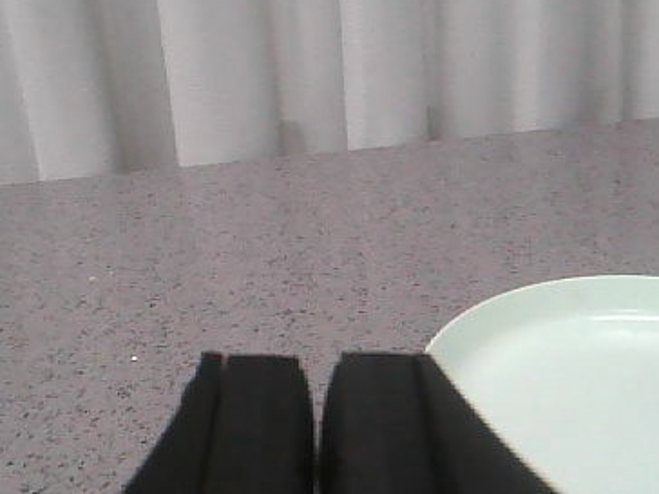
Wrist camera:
what depth is the surface at (x=515, y=361) at
Give it in cm. 40.8 cm.
I'm trying to tell which is farther from the camera, the surface at (x=645, y=438) or the surface at (x=113, y=152). The surface at (x=113, y=152).
depth from camera for the surface at (x=51, y=379)
Give it in cm. 43.7 cm.
If I'm looking through this camera, how far away is the surface at (x=216, y=402)? Give it in cm. 10.2 cm.
Please determine how far apart the surface at (x=216, y=402) and the surface at (x=515, y=361) are. Give it in cm. 32.3 cm.
